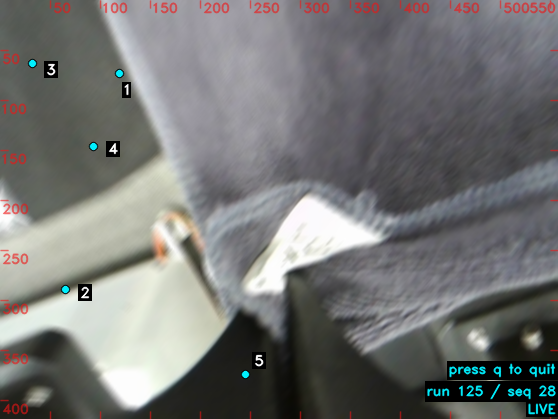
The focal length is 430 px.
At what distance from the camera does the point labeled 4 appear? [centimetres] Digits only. 23.5
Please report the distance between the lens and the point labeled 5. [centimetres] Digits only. 7.1
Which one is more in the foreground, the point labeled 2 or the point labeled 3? point labeled 3
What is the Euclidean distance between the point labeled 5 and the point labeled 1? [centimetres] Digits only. 19.0
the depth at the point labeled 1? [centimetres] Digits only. 22.1
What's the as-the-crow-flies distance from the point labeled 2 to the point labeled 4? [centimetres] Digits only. 10.1
